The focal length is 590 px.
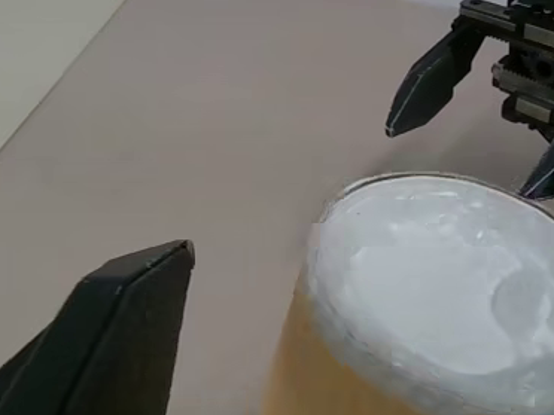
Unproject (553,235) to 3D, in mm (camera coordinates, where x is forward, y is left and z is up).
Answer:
(99, -49, -5)

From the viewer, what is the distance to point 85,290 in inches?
3.01

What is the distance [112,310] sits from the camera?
0.072 m

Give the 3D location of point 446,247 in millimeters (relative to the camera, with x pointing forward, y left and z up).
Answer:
(99, -29, -7)

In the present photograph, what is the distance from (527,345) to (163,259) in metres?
0.055

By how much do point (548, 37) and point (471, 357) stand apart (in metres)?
0.226

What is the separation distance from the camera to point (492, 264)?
0.095m

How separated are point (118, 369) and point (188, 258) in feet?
0.106

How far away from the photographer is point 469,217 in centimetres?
10.4

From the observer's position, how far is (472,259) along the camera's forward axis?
0.095 metres

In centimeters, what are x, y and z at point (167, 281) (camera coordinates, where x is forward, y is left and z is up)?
(9.1, 1.6, -1.1)

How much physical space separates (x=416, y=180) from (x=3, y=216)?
0.286 m

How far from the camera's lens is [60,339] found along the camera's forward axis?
0.069 m

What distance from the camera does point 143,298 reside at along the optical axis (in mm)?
80

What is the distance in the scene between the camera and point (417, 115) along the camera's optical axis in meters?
0.292

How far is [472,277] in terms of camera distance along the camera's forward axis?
0.303 ft
